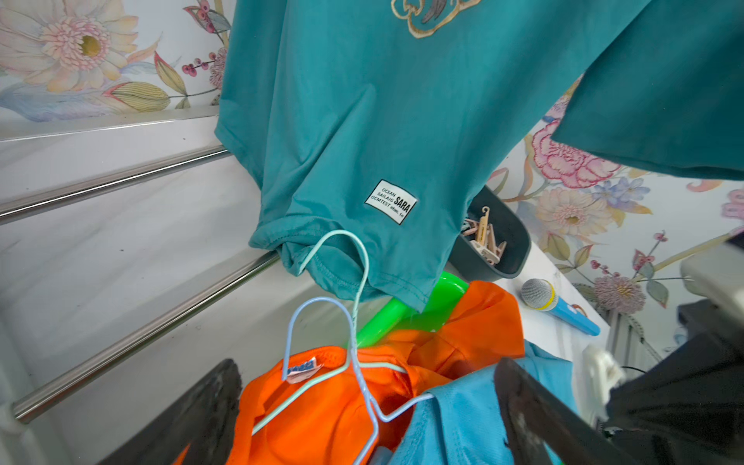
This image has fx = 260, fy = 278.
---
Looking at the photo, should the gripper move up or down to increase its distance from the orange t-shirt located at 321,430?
up
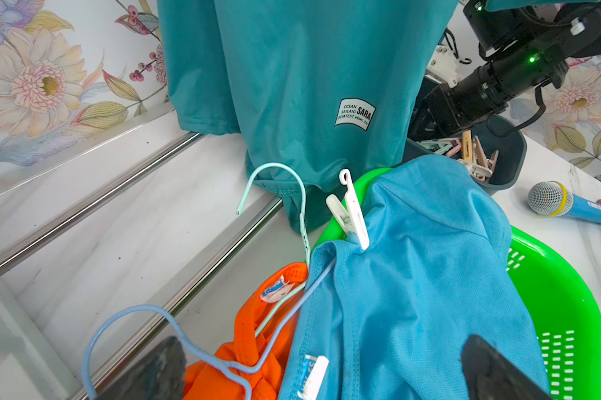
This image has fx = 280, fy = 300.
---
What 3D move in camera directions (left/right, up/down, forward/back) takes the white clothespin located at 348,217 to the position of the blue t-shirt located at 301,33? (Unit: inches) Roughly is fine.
left 2 inches, up 7 inches, forward 0 inches
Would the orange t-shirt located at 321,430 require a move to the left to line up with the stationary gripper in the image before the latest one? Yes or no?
no
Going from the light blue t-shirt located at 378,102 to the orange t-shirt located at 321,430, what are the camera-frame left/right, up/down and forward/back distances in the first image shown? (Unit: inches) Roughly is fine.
left 2 inches, down 10 inches, back 3 inches
